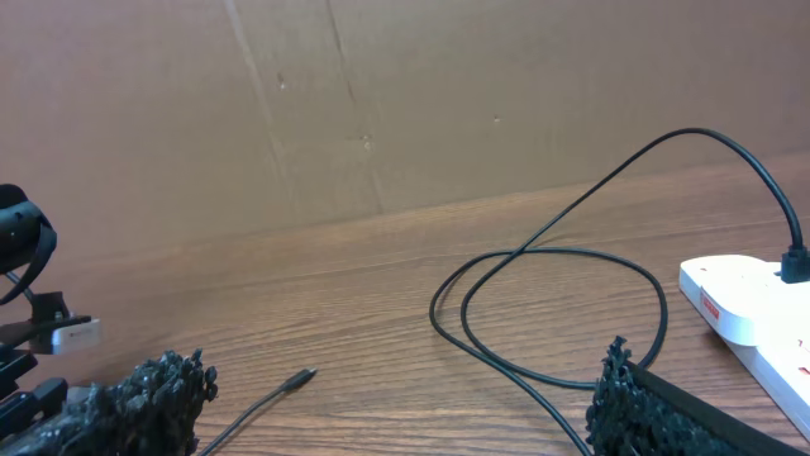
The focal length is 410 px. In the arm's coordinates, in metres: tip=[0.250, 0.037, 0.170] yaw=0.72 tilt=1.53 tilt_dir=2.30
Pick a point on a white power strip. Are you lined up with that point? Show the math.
White power strip: pixel (752, 305)
Going straight down, the gripper lands: below the image
Error right in the image ≈ 0.196 m
Error up in the image ≈ 0.140 m
Image right, in the arm's axes = (cos(yaw), sin(yaw)) = (cos(0.72), sin(0.72)) = (0.752, 0.659)
Image up, in the arm's axes = (-sin(yaw), cos(yaw)) = (-0.659, 0.752)
Move = error right × image right + error up × image up = 0.196 × (0.752, 0.659) + 0.140 × (-0.659, 0.752) = (0.055, 0.234) m
New position = tip + move = (0.250, 0.037) + (0.055, 0.234) = (0.305, 0.271) m
Length of the move = √(0.055² + 0.234²) = 0.240 m
Lined up (within 0.02 m)? 0.240 ≥ 0.02, so no
